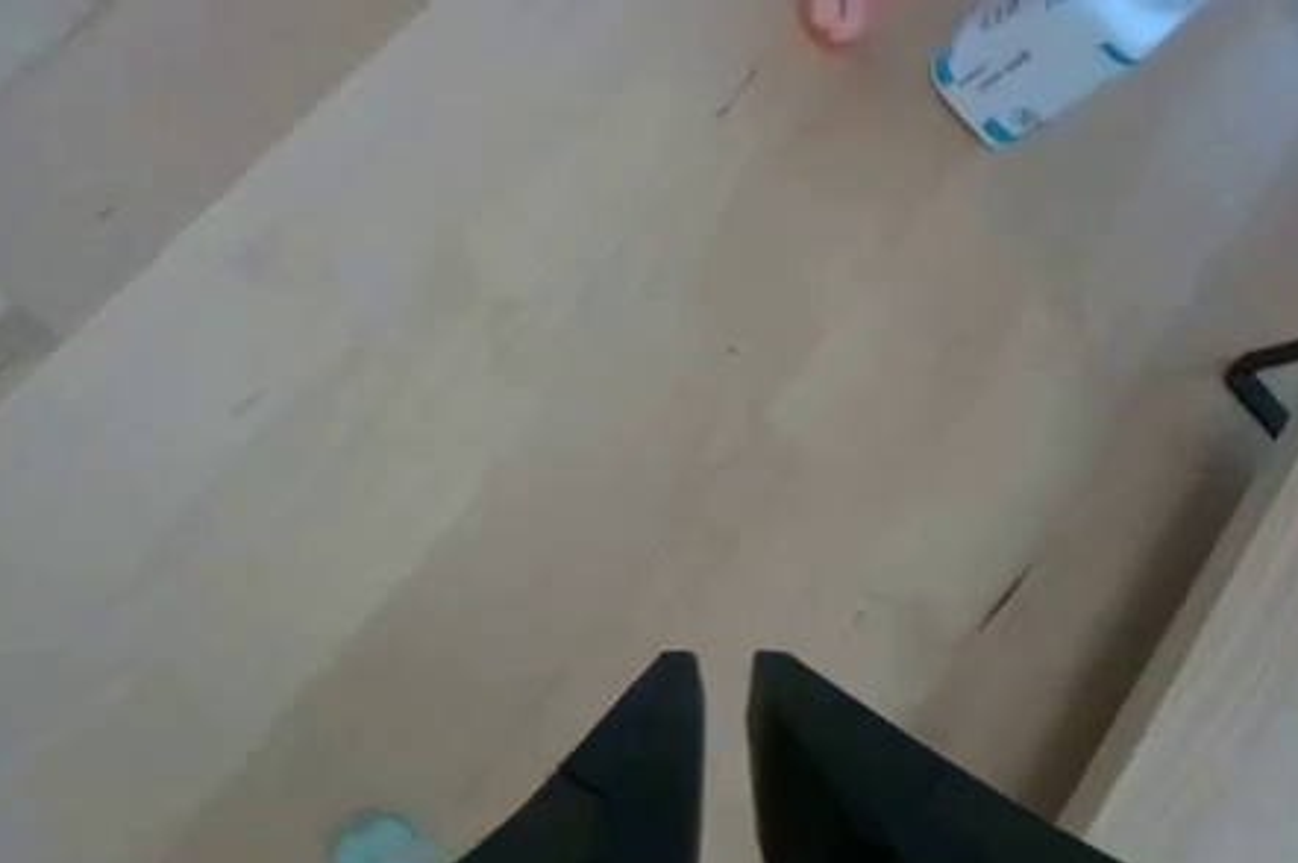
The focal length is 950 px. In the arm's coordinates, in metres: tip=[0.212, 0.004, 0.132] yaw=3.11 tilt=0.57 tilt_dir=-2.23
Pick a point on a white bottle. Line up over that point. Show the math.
White bottle: at (1043, 48)
Going straight down, the gripper lands at: (471, 664)
Gap right in the picture ≈ 0.147 m
Gap up in the picture ≈ 0.171 m
Picture right, in the arm's axes = (cos(yaw), sin(yaw)) = (cos(3.11), sin(3.11)) = (-1.000, 0.032)
Picture up, in the arm's axes = (-sin(yaw), cos(yaw)) = (-0.032, -1.000)
Move = gap right * picture right + gap up * picture up = 0.147 * (-1.000, 0.032) + 0.171 * (-0.032, -1.000) = (-0.152, -0.166) m
Goal = tip + move = (0.212, 0.004) + (-0.152, -0.166) = (0.060, -0.162) m
Distance to move = sqrt((-0.152)^2 + (-0.166)^2) = 0.225 m
Lined up to begin with (within 0.02 m)? 0.225 >= 0.02, so no
